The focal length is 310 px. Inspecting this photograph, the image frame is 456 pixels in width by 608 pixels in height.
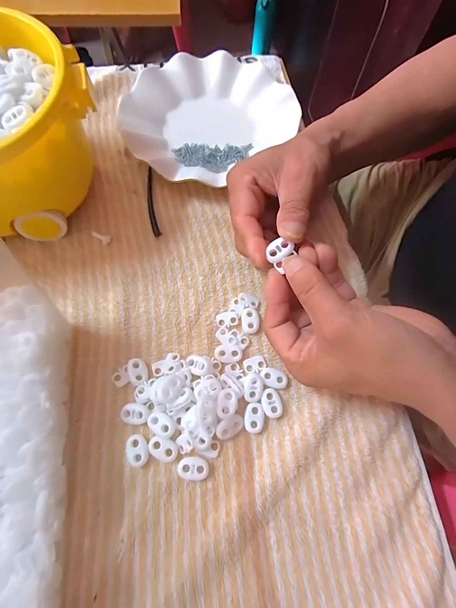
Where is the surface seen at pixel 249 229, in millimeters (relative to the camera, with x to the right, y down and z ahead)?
(16, -56, 230)

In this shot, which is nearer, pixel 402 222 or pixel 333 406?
pixel 333 406

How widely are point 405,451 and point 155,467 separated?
19.0 cm

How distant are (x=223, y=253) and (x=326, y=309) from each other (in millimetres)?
134

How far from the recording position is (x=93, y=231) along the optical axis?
11.52 inches

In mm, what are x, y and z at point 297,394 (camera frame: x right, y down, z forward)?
(57, 74, 250)

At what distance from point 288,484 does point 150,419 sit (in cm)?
11.2

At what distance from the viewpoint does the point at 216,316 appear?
0.270 metres

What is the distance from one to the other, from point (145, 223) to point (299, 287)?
0.173 meters

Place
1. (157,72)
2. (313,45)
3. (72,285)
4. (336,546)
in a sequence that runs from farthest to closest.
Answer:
(313,45) > (157,72) > (72,285) > (336,546)

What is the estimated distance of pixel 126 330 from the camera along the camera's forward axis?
0.264 m

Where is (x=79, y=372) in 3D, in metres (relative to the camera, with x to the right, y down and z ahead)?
(-0.121, 0.056, 0.251)

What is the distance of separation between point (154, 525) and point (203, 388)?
0.322 ft

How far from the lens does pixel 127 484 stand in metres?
0.224

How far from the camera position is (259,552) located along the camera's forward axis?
210mm

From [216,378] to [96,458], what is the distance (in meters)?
0.107

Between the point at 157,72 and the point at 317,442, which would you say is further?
the point at 157,72

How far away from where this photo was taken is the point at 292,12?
100.2 centimetres

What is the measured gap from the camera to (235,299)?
27.7cm

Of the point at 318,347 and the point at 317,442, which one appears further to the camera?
the point at 317,442

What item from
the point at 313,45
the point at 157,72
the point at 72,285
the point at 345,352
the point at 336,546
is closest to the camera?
the point at 345,352

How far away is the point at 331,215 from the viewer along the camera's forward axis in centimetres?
29.5

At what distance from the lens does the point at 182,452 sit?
0.229 m
